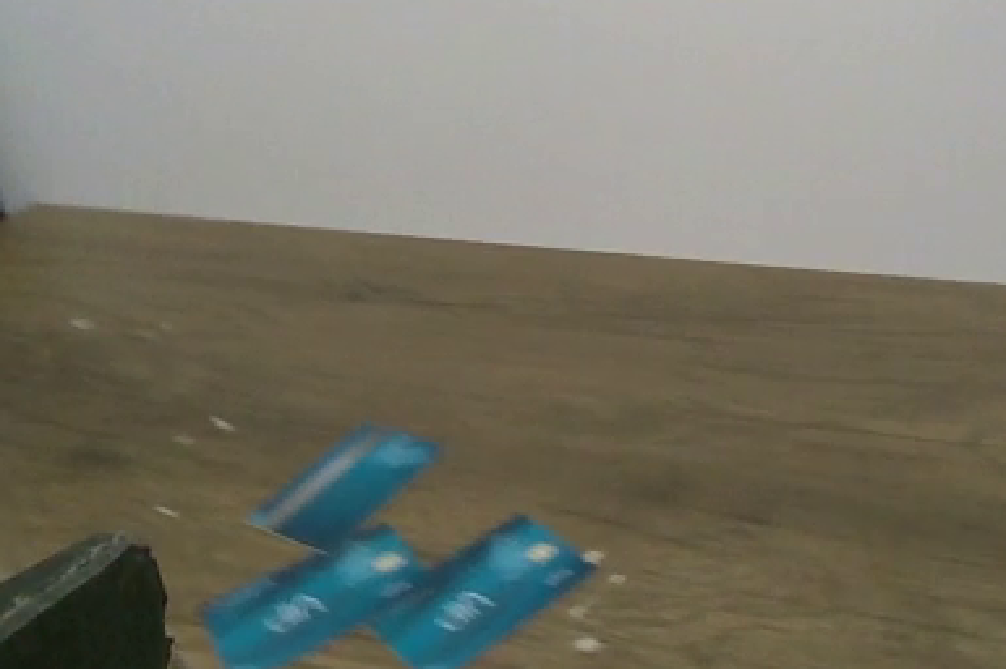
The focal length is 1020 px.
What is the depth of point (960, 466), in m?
0.473
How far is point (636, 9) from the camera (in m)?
0.629
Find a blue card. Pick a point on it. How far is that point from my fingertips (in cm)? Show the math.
Where the fingertips would meet: at (633, 600), depth ~ 9.5 cm
Blue card: at (374, 461), depth ~ 51.0 cm
Ahead = object depth - fingertip depth = 51.0 - 9.5 = 41.5 cm
Right of the fingertips ~ -12.3 cm
Down from the fingertips ~ 8.0 cm
Distance = sqrt(ahead**2 + right**2 + down**2) = sqrt(41.5**2 + (-12.3)**2 + 8.0**2) = 44.0 cm
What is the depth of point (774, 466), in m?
0.483
